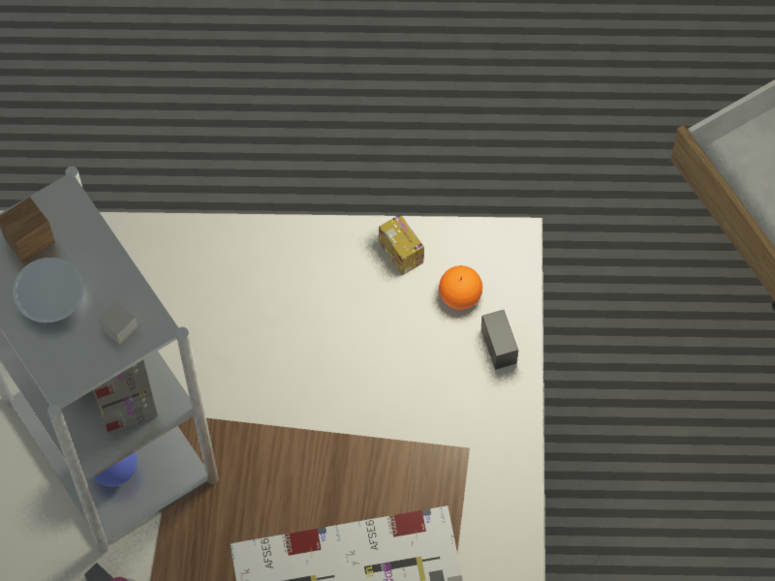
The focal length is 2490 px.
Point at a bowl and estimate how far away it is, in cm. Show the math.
Location: (47, 290)
Endpoints: (13, 290), (83, 290)
Size in pixels = 83 − 13 = 70 px
Real size ≈ 8.3 cm
Distance from the camera = focal length × real size / size in pixels = 2490 × 8.3 / 70 = 295.2 cm
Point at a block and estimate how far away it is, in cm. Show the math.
Location: (26, 229)
Endpoints: (6, 242), (44, 217)
Size in pixels = √((44 − 6)² + (242 − 217)²) = 45 px
Real size ≈ 5.5 cm
Distance from the camera = focal length × real size / size in pixels = 2490 × 5.5 / 45 = 304.3 cm
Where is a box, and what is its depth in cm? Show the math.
Location: (401, 244)
Endpoints: (385, 222), (417, 267)
Size in pixels = √((417 − 385)² + (267 − 222)²) = 55 px
Real size ≈ 7.8 cm
Distance from the camera = focal length × real size / size in pixels = 2490 × 7.8 / 55 = 353.1 cm
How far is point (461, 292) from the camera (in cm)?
343.2
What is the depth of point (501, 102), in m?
4.666
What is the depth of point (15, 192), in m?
4.595
